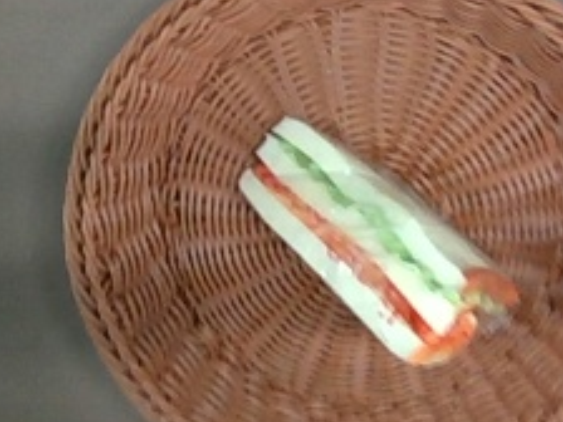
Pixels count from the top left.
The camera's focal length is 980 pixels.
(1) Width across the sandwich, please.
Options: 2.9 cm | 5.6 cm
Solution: 5.6 cm
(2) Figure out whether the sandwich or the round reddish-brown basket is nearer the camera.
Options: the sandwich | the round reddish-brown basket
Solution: the sandwich
